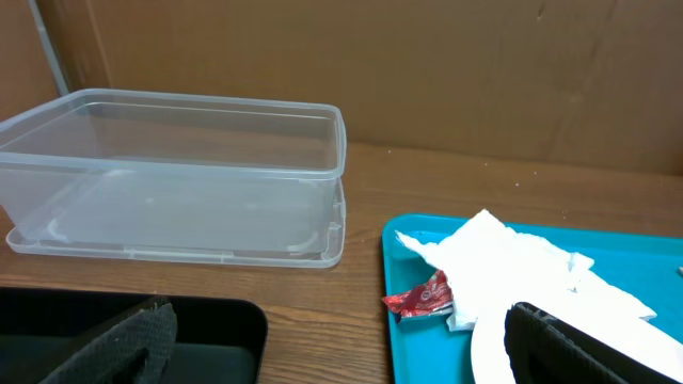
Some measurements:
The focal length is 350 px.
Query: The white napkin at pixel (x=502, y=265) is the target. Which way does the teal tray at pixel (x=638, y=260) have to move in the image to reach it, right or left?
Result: left
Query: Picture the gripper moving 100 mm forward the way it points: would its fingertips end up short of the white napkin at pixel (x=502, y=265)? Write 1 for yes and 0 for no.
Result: 1
